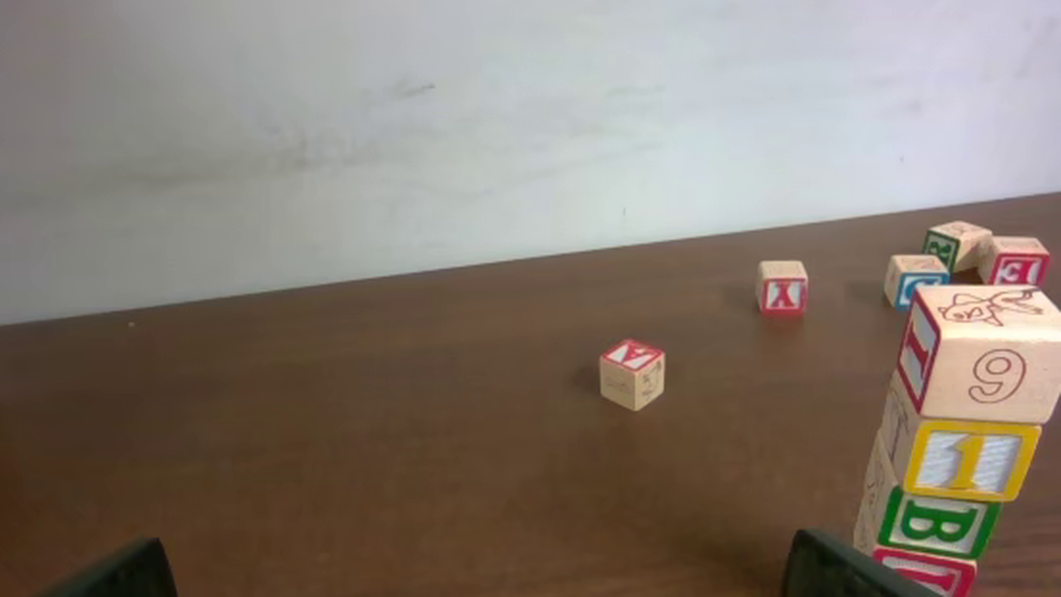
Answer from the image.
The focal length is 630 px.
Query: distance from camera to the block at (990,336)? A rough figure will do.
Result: 16 cm.
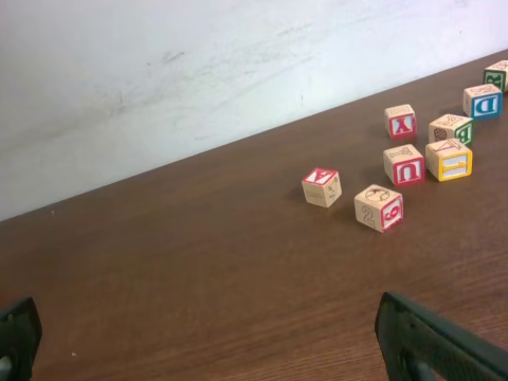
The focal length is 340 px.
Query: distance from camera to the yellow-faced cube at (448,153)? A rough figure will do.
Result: 34 cm.
